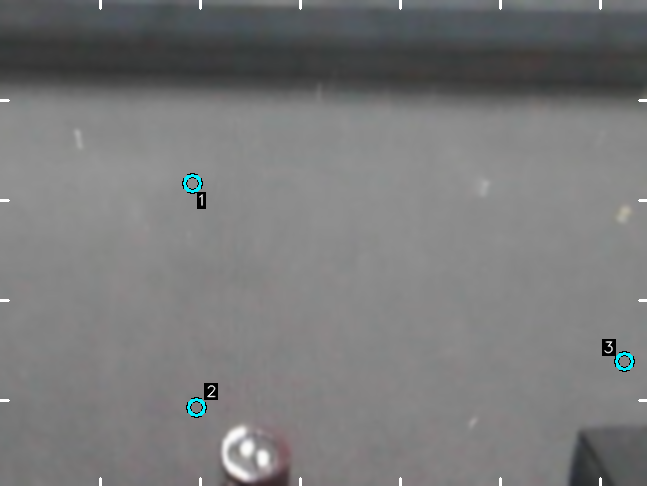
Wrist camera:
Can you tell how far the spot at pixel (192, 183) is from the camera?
Seen from the camera, the spot at pixel (192, 183) lies at a depth of 67.8 cm.

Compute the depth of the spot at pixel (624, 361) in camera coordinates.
Looking through the camera, the spot at pixel (624, 361) is about 54.2 cm away.

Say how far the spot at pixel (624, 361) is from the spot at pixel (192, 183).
The straight-line distance between the spot at pixel (624, 361) and the spot at pixel (192, 183) is 32.8 cm.

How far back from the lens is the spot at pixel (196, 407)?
From where the picture was taken, the spot at pixel (196, 407) is about 47.7 cm away.

